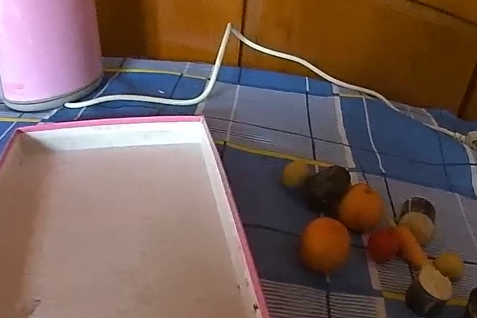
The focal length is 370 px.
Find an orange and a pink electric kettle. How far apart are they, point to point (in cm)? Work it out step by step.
Orange: at (325, 243), depth ≈ 24.1 cm
Pink electric kettle: at (37, 9), depth ≈ 32.7 cm
Difference in the image plane ≈ 36.1 cm
Depth difference = 32.7 - 24.1 = 8.6 cm
Straight-line distance = √(difference in the image plane² + depth difference²) = √(36.1² + 8.6²) = 37.1 cm
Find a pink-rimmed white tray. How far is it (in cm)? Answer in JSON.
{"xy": [107, 229], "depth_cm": 26.7}
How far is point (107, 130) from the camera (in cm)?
33.4
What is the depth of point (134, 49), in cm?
53.8
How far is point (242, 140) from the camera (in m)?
0.377
